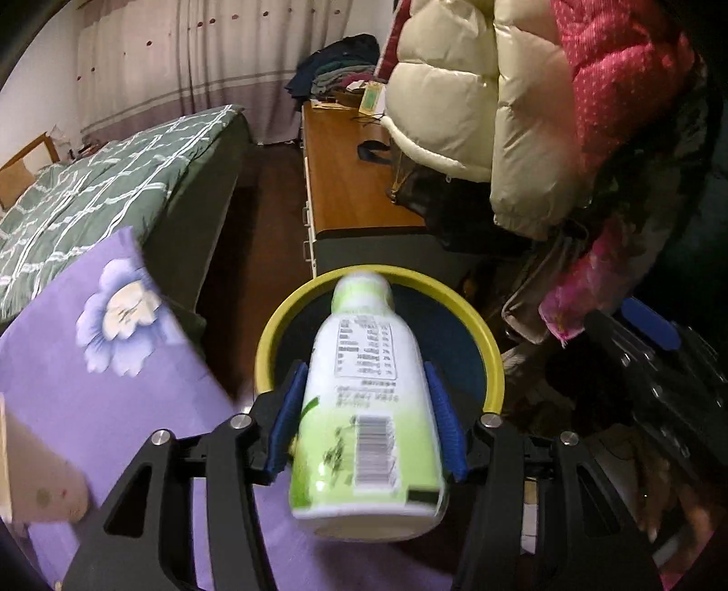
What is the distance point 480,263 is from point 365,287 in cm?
48.5

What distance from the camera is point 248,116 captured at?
2067mm

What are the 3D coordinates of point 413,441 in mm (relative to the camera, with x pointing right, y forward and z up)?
(16, 78, -43)

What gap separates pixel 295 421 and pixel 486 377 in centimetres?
22.3

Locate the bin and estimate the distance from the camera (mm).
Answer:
(269, 336), 247 mm

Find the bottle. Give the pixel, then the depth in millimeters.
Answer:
(366, 409), 86 millimeters

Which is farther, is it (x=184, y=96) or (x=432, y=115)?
(x=184, y=96)

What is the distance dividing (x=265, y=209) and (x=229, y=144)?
508 mm

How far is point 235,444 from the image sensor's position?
0.209 ft

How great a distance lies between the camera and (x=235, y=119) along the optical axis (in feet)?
4.54

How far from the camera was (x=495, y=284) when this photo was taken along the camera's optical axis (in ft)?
1.78

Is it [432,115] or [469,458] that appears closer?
[469,458]

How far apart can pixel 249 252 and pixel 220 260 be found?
0.529 feet

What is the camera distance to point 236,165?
1389mm

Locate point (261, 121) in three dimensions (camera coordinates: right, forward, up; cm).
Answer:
(-94.0, 213.8, 169.6)

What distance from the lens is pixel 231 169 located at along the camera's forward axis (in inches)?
51.23

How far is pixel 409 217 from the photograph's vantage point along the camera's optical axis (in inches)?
24.24

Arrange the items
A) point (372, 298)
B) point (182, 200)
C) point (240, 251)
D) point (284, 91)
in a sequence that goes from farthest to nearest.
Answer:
1. point (284, 91)
2. point (240, 251)
3. point (182, 200)
4. point (372, 298)

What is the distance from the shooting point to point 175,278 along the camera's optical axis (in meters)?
0.70
